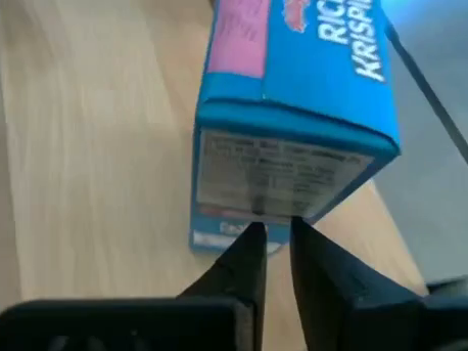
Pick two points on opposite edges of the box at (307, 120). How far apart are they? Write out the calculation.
Actual size ~ 4.3 cm
Edge pixels: (195, 118), (397, 123)
Apparent size = sqrt((397 - 195)**2 + (123 - 118)**2) = 202 px
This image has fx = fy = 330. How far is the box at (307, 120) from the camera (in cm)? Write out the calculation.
Distance = focal length * actual size / apparent size = 330 * 4.3 / 202 = 7.0 cm
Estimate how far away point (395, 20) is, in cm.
196.2
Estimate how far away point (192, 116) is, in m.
0.200
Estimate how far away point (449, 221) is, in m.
1.430
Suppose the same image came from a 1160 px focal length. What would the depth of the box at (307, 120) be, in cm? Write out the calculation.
Distance = focal length * actual size / apparent size = 1160 * 4.3 / 202 = 24.7 cm
